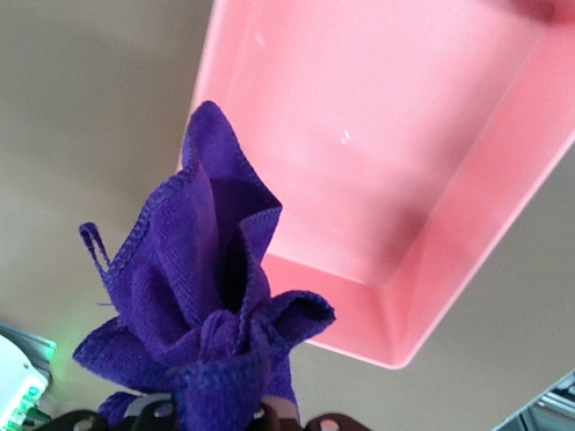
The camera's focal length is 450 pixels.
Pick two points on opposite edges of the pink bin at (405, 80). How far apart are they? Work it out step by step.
True span ≈ 24.8 cm
Edge pixels: (198, 77), (536, 189)
Span in the image = √((536 - 198)² + (189 - 77)²) = 356 px
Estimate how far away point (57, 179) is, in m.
0.48
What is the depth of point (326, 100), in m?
0.40
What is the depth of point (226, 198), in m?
0.19
